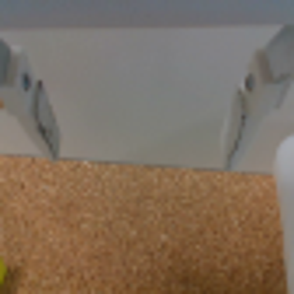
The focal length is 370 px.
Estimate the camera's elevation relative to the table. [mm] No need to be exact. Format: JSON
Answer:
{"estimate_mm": 257}
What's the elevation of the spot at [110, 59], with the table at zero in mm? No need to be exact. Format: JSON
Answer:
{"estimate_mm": 86}
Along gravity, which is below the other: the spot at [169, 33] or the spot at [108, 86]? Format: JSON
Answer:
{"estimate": "spot at [108, 86]"}
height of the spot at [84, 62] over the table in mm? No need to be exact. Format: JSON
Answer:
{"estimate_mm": 80}
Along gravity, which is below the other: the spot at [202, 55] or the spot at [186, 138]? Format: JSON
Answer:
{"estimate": "spot at [186, 138]"}
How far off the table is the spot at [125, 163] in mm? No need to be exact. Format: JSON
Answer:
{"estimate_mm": 0}
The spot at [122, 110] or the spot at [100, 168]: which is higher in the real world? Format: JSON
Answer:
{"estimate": "spot at [122, 110]"}
